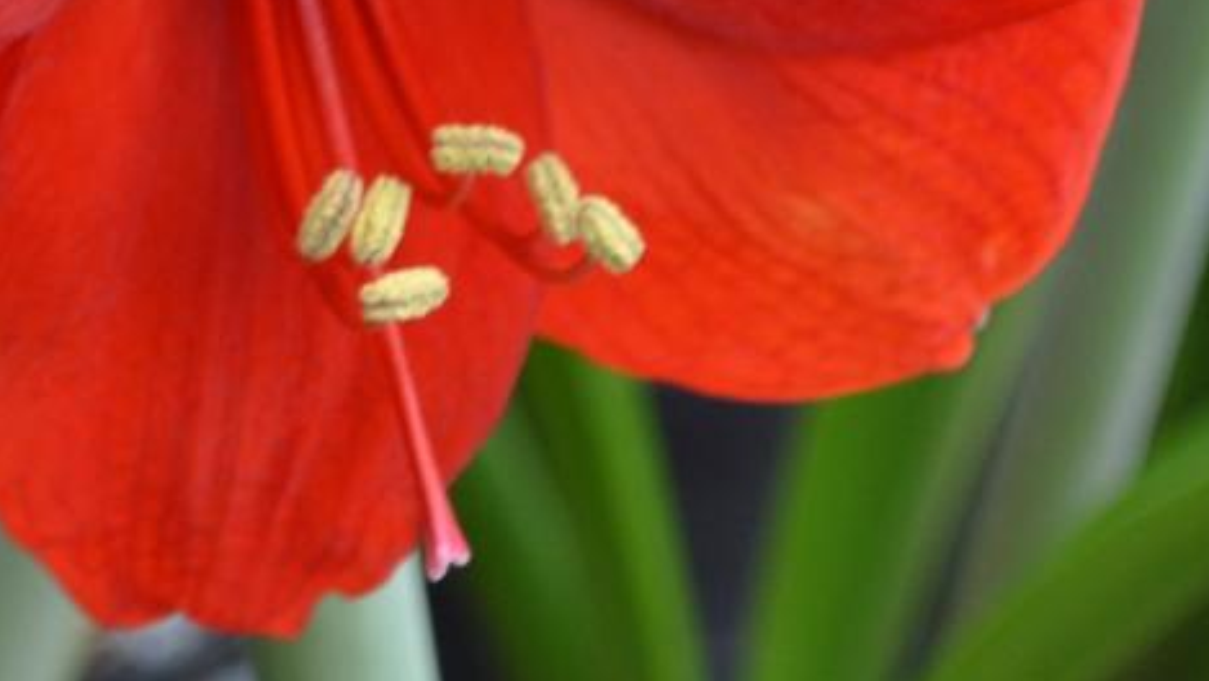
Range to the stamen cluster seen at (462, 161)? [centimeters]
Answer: Relative to the camera, the stamen cluster seen at (462, 161) sits at a depth of 35.3 centimeters.
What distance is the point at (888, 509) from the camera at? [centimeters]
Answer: The point at (888, 509) lies at roughly 49.4 centimeters from the camera.
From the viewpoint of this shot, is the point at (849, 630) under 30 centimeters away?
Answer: no
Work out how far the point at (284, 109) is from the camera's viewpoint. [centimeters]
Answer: In camera coordinates, the point at (284, 109) has a depth of 35.2 centimeters.
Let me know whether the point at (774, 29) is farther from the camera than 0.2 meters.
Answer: yes
